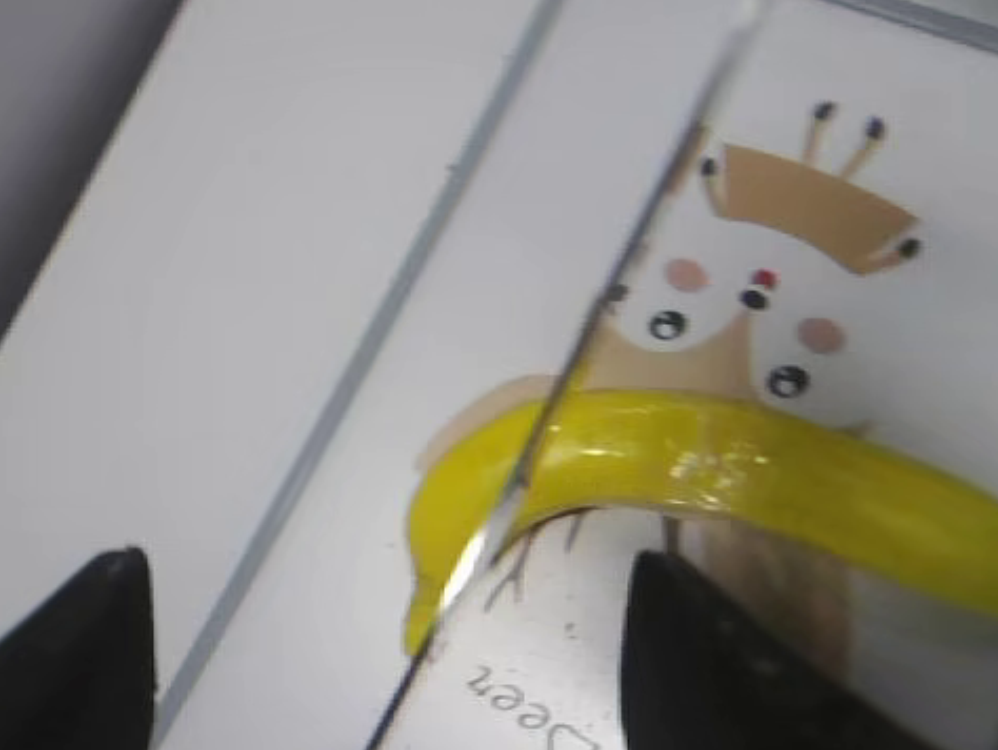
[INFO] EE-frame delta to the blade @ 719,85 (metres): right by 0.11, up by 0.04, forward by 0.24
